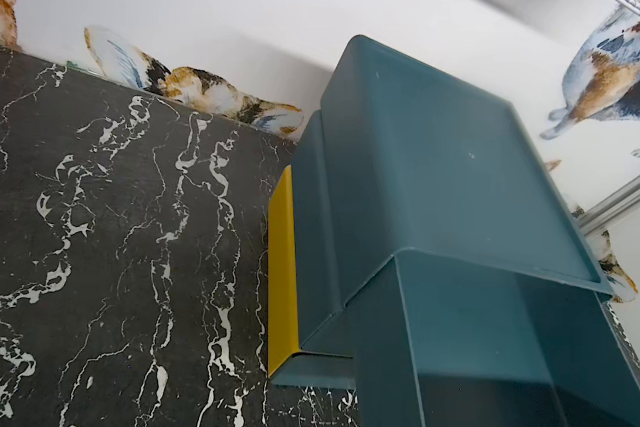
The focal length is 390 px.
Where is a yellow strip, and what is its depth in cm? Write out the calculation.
Location: (280, 211)
Edge pixels: (283, 171), (283, 362)
Size in the image = 362 − 171 = 191 px
Actual size ≈ 19.1 cm
Distance from the camera = focal length × actual size / size in the image = 390 × 19.1 / 191 = 39.0 cm
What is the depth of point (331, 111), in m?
0.341
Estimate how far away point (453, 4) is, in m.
0.475
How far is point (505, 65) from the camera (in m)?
0.545
